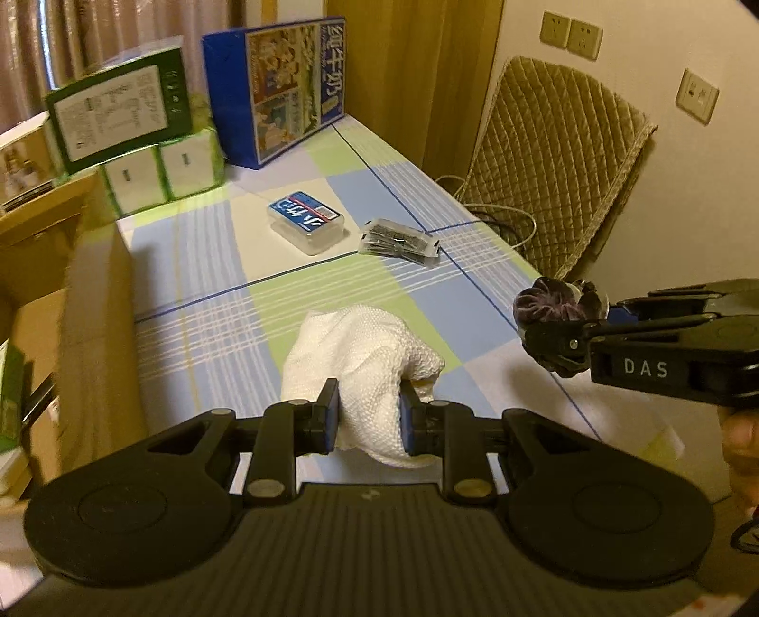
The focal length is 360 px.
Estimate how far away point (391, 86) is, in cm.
72.7
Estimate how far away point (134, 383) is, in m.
0.25
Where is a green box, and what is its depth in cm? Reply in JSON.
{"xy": [127, 106], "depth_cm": 32.4}
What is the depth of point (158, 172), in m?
0.41
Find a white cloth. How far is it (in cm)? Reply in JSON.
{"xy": [367, 348], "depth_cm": 15.1}
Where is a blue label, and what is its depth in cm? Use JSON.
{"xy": [299, 206], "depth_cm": 39.7}
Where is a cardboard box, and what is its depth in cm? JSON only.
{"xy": [83, 303], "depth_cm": 18.6}
